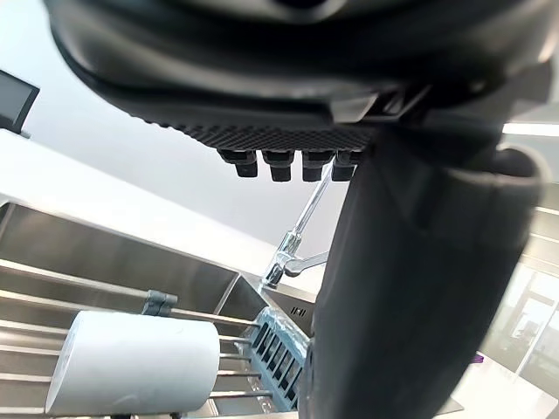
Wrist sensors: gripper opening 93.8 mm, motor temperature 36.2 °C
(1) What's the z-distance of the point at column 210, row 343 from the camera, in inches? Leave out the unit.
Solution: 10.5
(2) Is the camera more than 4 inches away from the point at column 443, row 346?
Solution: No.
(3) Which is nearer to the camera, would you say: the cup near column 131, row 361 or the point at column 358, row 344?
Solution: point at column 358, row 344
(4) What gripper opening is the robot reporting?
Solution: 93.8 mm
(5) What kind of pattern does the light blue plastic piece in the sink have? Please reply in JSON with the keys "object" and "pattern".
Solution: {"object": "light blue plastic piece", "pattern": "rows of slots"}
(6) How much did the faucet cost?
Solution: Can't tell from the photo
(7) Can you tell me which is farther away, the point at column 300, row 91 or the point at column 182, row 401?
Solution: point at column 182, row 401
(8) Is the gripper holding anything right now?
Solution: Nothing that I can see
